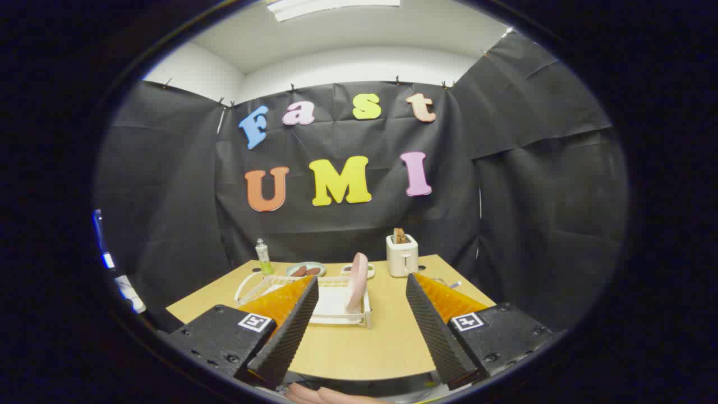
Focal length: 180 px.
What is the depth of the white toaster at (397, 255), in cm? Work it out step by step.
Real size ≈ 12.4 cm
Edges: (386, 256), (417, 254)
Apparent size = sqrt((417 - 386)^2 + (256 - 254)^2) = 31 px
Depth = focal length * real size / apparent size = 180 * 12.4 / 31 = 72.0 cm
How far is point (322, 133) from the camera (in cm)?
96.6
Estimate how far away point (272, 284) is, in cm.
59.2
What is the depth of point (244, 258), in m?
0.952
